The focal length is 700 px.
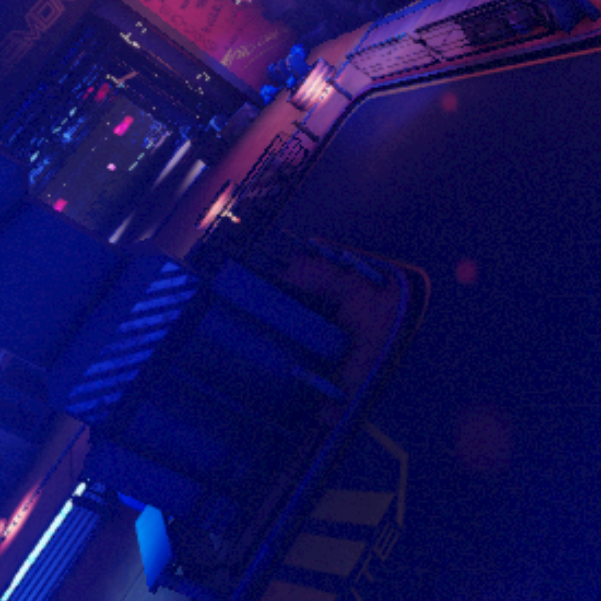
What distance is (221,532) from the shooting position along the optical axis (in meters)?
13.6

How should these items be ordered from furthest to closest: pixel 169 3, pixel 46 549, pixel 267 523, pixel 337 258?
pixel 169 3 → pixel 46 549 → pixel 337 258 → pixel 267 523

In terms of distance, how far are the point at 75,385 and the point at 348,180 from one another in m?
9.51

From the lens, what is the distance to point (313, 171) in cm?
2311

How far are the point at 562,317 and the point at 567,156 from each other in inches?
133

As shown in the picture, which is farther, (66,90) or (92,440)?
(66,90)

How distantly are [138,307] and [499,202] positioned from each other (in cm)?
651

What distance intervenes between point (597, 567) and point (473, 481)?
2.31 meters

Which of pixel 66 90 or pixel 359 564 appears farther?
pixel 66 90

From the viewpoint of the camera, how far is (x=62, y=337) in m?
13.1

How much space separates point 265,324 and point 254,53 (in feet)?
86.8

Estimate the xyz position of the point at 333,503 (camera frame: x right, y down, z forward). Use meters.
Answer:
(0.64, 3.04, 11.71)

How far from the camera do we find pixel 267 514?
12.9 metres

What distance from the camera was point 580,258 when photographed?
9.43 meters

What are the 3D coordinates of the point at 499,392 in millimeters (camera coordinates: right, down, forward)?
(2744, 1230, 9561)

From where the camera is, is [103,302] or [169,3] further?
[169,3]

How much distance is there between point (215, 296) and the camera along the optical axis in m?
13.2

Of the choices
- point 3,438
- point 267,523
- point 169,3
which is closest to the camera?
point 267,523

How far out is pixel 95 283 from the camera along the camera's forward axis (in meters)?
13.0

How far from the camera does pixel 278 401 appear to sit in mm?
12287

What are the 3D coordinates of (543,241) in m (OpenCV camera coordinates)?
(3.77, -0.90, 10.40)

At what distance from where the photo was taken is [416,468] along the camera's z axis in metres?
10.3

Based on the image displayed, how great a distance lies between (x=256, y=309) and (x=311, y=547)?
12.9 feet
